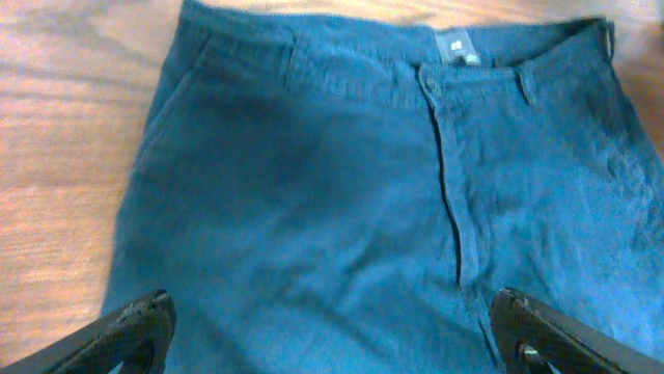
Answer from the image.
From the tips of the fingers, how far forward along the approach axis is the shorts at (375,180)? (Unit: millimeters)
About 162 mm

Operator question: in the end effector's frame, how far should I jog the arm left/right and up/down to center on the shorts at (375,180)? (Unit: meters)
0.031 m right and 0.036 m down

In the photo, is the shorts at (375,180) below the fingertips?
No

